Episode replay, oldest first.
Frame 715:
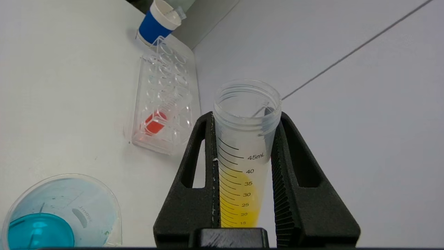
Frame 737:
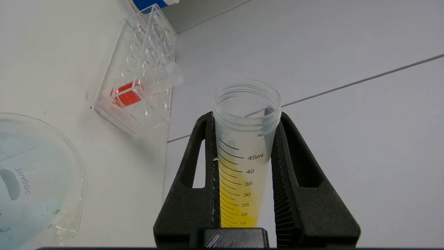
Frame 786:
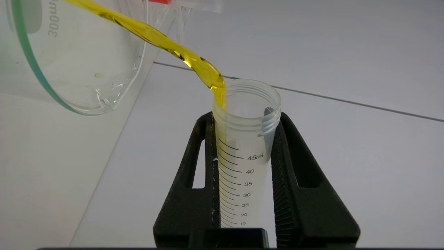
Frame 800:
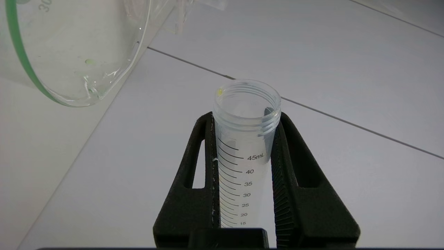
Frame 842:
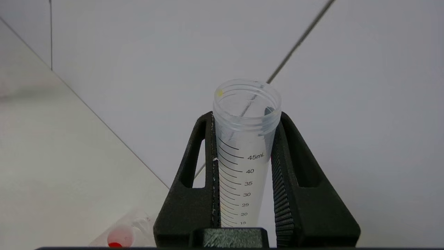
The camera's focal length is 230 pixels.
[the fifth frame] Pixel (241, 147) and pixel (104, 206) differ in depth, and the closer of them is pixel (241, 147).
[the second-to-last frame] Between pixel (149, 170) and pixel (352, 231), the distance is 0.28 meters.
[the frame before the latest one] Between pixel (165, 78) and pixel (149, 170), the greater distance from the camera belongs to pixel (165, 78).
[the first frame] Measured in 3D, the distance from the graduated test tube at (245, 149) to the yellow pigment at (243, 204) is 0.04 meters.
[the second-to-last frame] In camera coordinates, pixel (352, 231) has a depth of 0.09 meters.
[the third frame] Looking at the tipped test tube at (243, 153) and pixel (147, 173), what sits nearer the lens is the tipped test tube at (243, 153).
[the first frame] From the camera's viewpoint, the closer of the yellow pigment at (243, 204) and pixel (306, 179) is pixel (306, 179).
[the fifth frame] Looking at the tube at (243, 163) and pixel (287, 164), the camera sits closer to pixel (287, 164).
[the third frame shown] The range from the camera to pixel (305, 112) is 0.40 meters.
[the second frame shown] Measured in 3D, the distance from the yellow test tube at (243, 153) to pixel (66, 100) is 0.27 meters.
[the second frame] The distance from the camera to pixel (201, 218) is 0.07 meters.
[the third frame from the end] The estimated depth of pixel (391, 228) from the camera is 0.31 meters.
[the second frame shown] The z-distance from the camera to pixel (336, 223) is 0.07 meters.
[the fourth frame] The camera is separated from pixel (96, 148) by 0.32 meters.
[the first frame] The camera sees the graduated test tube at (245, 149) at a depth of 0.11 meters.
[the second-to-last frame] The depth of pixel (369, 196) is 0.37 meters.
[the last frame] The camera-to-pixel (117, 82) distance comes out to 0.40 meters.
